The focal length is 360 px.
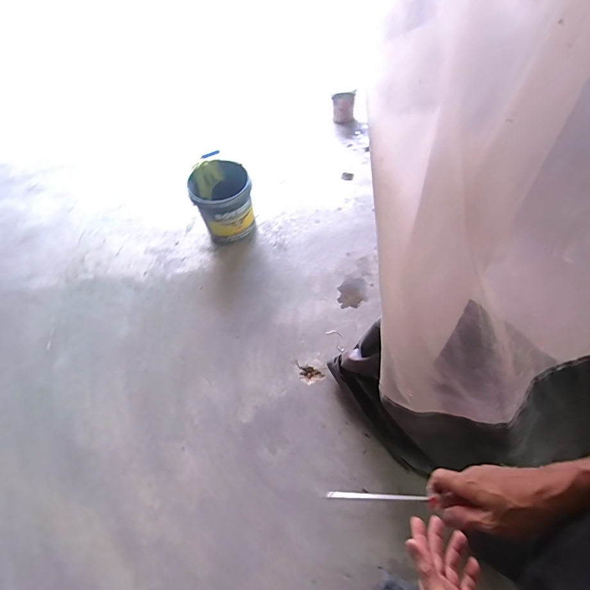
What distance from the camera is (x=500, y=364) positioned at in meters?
0.668

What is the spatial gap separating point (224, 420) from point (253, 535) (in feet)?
1.314

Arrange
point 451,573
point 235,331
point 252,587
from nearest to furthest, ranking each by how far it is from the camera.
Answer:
point 451,573 → point 252,587 → point 235,331

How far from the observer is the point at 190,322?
1672mm

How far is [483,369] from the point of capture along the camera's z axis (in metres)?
0.648

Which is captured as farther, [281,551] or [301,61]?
[301,61]

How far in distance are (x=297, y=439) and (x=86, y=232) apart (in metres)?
1.761

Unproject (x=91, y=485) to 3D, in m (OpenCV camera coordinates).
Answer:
(-0.736, 0.687, 1.311)

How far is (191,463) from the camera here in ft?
4.389

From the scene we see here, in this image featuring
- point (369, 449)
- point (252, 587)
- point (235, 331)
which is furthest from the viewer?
point (235, 331)

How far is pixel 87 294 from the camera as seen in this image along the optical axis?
1.843 m

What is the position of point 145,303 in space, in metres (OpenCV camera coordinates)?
(-0.726, 0.039, 1.767)

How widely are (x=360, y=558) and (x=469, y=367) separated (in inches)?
35.43

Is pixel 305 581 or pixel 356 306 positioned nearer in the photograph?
pixel 305 581

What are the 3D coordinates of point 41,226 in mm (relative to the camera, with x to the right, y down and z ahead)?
(-1548, -421, 2215)

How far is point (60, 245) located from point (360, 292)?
1746 millimetres

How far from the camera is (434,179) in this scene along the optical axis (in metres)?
0.488

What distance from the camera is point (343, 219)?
2104 millimetres

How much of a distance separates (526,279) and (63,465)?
160.7 centimetres

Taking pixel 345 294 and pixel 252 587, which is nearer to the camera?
pixel 252 587

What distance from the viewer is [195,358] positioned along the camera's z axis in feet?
5.144

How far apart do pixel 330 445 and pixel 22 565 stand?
43.21 inches

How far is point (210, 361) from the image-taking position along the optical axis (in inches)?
61.36
